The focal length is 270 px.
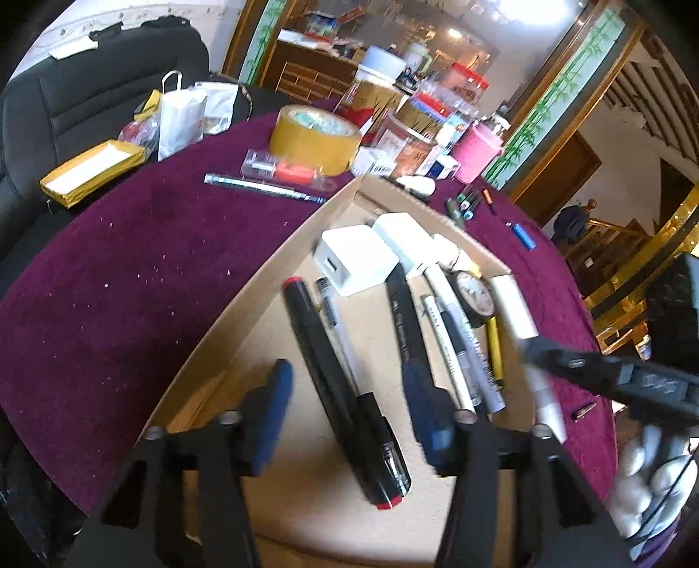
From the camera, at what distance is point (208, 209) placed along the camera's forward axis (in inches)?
7.60

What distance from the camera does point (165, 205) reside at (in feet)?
0.576

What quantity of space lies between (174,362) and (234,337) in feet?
0.132

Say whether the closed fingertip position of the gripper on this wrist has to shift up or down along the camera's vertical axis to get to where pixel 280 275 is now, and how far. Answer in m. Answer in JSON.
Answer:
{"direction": "up", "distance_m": 0.046}

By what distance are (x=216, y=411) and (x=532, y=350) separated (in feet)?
0.605

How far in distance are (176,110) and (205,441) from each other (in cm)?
81.2

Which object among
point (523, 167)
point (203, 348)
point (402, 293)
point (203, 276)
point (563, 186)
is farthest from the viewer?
point (563, 186)

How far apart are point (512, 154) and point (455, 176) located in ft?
3.318

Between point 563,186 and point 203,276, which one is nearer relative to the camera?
point 203,276

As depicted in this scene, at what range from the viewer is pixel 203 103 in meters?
0.554

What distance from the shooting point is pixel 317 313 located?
0.161 meters

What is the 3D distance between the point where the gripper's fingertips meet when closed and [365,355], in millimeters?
42

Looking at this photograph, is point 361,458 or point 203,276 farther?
point 203,276

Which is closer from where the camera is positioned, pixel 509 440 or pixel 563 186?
pixel 509 440

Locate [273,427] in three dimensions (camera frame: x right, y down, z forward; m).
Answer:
(-0.026, 0.046, 0.082)

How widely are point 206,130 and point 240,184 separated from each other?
2.742 ft

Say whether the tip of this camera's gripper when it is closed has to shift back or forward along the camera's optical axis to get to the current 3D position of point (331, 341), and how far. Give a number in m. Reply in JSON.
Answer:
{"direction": "forward", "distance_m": 0.036}

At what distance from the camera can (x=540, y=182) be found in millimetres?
3616

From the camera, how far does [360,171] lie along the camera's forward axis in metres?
0.315

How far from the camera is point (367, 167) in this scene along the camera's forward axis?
307 millimetres

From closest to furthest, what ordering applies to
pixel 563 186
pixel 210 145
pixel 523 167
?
1. pixel 210 145
2. pixel 523 167
3. pixel 563 186

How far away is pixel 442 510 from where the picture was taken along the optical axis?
120 mm

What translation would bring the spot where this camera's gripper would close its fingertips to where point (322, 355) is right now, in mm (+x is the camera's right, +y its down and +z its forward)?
(-14, -1, 15)

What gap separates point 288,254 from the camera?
0.161 metres

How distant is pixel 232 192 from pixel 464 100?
18.18 inches

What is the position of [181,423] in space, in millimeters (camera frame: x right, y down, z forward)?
(-77, 60, 97)

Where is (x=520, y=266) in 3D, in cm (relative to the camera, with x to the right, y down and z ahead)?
(31.7, -5.0, 41.9)
